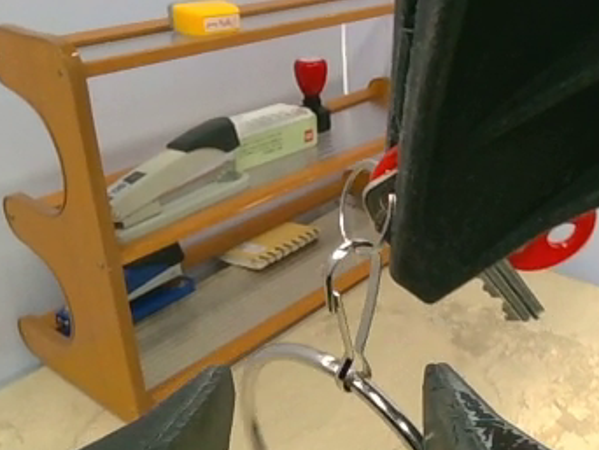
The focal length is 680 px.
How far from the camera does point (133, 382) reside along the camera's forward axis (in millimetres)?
537

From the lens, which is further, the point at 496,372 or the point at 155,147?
the point at 155,147

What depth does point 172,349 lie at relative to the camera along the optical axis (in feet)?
2.178

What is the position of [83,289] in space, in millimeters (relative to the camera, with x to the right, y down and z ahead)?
(-164, 50, 534)

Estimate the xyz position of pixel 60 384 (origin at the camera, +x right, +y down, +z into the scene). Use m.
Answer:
(-0.214, 0.144, 0.627)

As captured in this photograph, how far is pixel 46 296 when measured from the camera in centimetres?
68.3

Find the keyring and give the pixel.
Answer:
(382, 408)

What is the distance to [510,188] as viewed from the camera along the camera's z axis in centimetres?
11.2

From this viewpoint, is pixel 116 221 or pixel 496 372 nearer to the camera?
pixel 116 221

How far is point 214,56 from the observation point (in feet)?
2.486

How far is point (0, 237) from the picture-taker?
0.638 meters

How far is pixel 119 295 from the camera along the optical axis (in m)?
0.504

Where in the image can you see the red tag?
[557, 246]

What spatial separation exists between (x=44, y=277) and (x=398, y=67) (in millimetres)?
627

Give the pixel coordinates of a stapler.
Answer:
(205, 158)

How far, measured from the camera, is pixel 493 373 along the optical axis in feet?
1.931

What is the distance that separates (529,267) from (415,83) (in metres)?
0.056

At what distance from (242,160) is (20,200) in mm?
192

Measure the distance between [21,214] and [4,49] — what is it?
0.138 meters

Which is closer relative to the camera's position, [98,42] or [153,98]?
[98,42]
